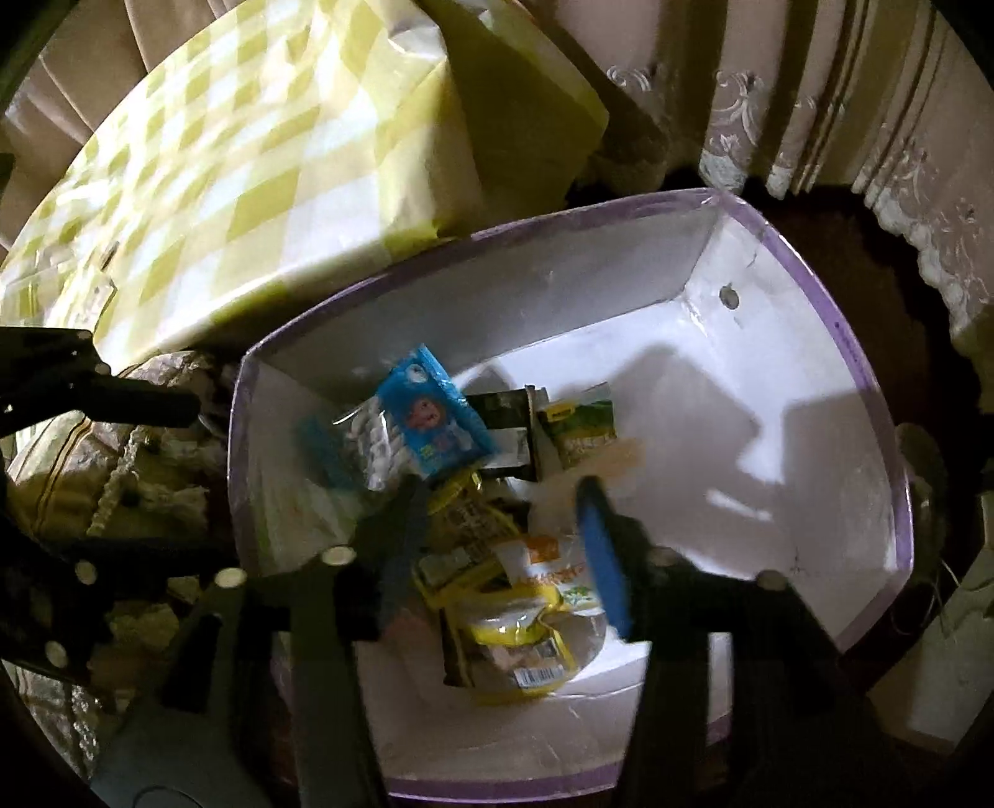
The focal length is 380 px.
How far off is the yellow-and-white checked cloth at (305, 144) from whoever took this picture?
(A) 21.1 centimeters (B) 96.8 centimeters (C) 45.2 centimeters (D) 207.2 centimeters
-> (A) 21.1 centimeters
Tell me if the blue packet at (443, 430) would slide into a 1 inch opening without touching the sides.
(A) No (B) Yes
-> (A) No
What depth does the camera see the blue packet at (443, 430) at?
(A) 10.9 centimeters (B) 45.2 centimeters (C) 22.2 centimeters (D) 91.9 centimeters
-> (C) 22.2 centimeters
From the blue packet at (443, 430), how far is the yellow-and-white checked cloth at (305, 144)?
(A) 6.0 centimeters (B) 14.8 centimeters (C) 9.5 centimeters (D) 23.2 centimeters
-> (D) 23.2 centimeters
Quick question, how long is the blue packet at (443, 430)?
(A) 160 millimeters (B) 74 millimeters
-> (B) 74 millimeters
